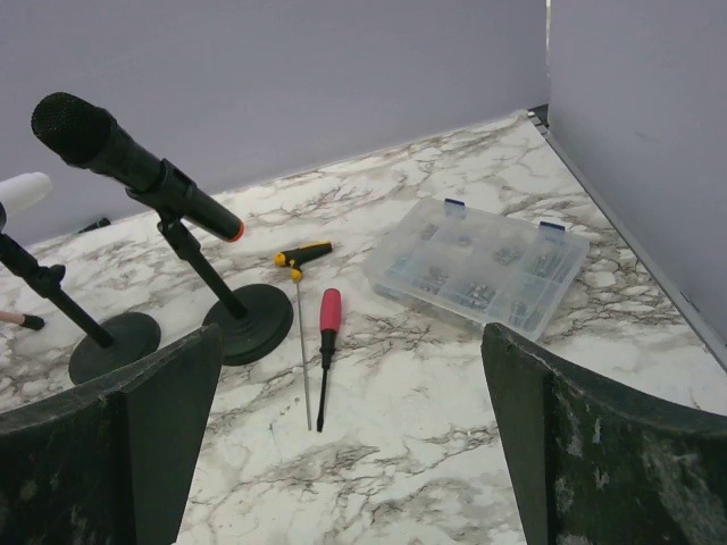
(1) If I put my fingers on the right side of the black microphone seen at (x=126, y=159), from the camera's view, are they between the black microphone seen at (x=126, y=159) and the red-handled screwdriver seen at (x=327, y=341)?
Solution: Yes.
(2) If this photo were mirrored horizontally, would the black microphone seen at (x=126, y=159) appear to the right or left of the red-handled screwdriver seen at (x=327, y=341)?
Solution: Right.
